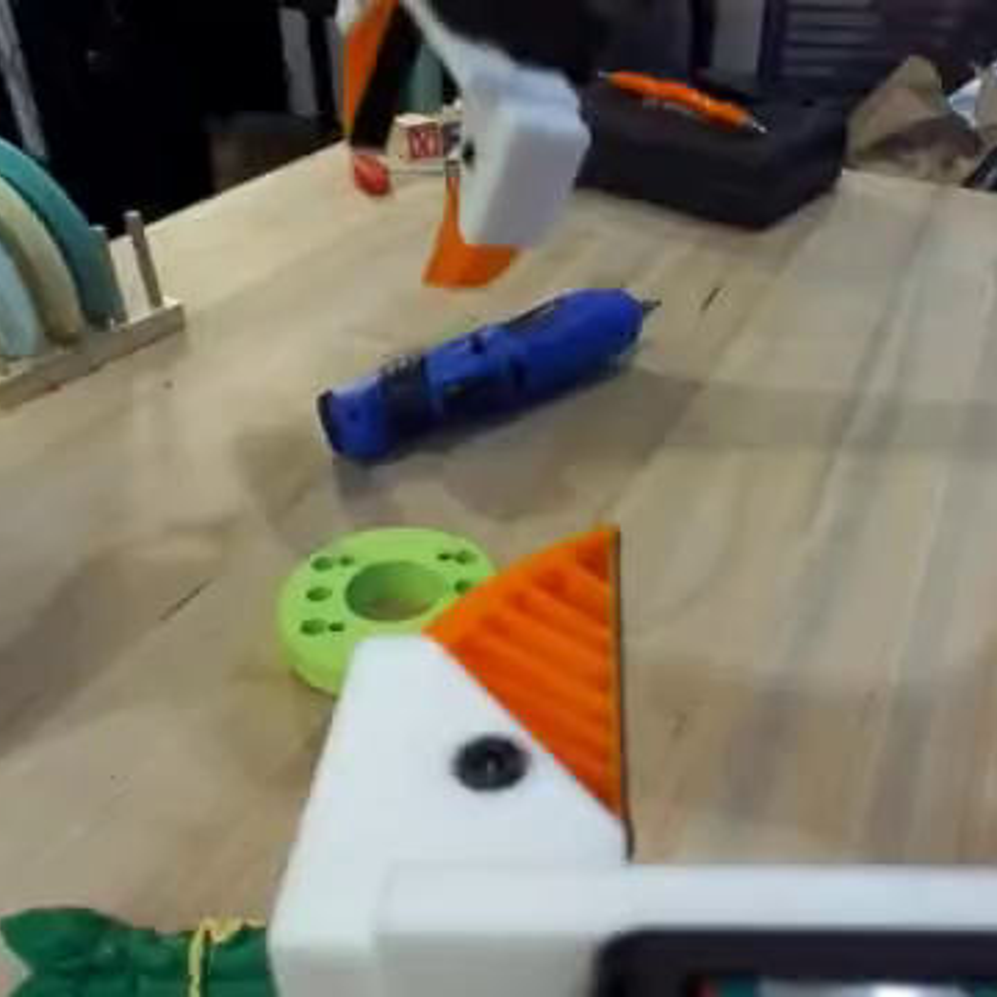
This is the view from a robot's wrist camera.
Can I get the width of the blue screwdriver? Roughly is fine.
47 mm.
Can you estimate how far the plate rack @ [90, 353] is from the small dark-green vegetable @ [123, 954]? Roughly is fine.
398 mm.
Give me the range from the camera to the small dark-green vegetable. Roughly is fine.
276 mm.
